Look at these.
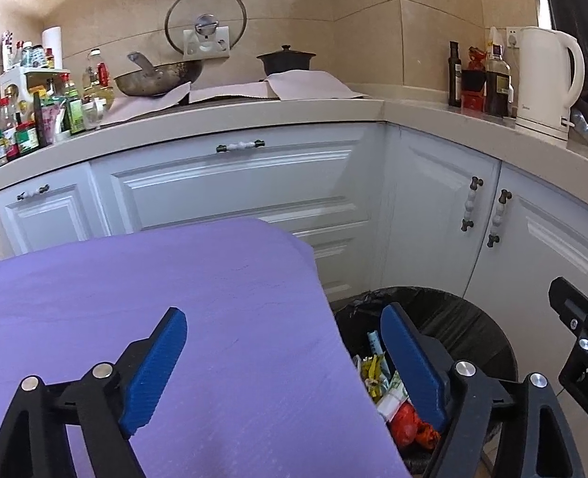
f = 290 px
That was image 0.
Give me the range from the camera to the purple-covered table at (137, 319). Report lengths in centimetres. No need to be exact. 27 cm.
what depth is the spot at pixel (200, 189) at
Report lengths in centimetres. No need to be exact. 70 cm.
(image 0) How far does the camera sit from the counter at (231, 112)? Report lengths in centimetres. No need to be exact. 61 cm.
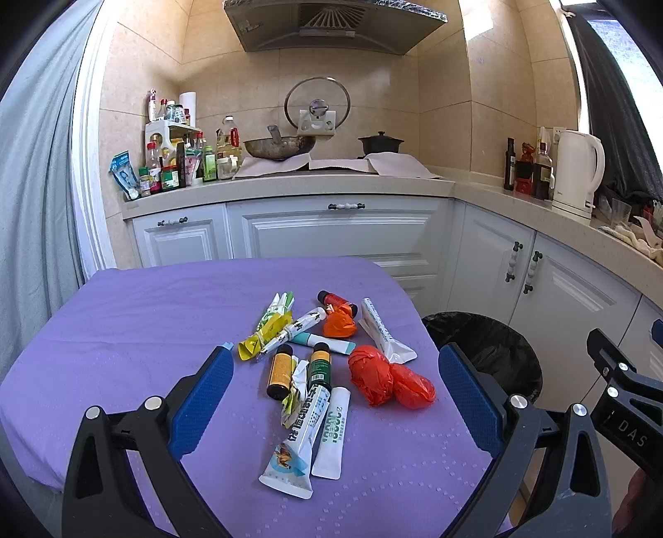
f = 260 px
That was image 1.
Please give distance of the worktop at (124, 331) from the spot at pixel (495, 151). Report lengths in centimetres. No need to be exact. 132 cm.
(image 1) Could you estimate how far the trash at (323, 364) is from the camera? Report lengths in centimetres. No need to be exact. 26 cm.
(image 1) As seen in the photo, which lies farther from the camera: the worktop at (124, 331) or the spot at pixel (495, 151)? The spot at pixel (495, 151).
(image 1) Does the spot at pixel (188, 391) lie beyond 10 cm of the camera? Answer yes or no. No.
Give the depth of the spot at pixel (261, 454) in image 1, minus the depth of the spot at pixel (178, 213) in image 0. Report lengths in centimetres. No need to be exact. -53 cm.
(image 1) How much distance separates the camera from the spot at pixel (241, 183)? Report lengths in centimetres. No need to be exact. 71 cm.
